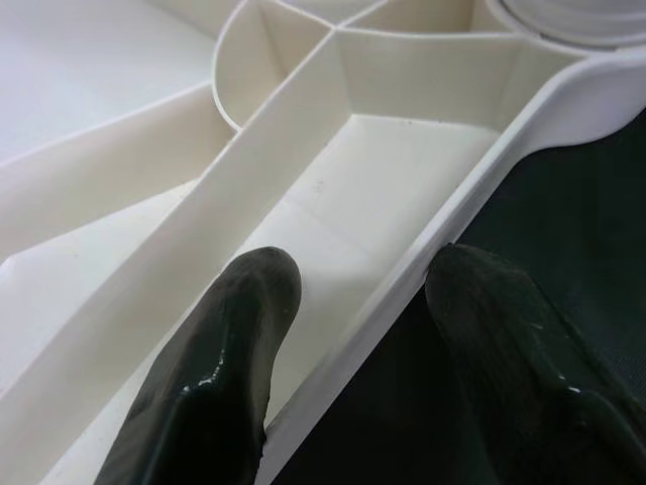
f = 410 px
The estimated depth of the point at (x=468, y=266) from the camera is 8 cm.
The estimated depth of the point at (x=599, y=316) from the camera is 10 cm.
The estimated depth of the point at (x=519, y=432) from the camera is 6 cm.
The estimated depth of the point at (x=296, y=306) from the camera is 9 cm.
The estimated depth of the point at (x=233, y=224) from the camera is 13 cm.
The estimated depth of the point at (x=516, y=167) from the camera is 12 cm.
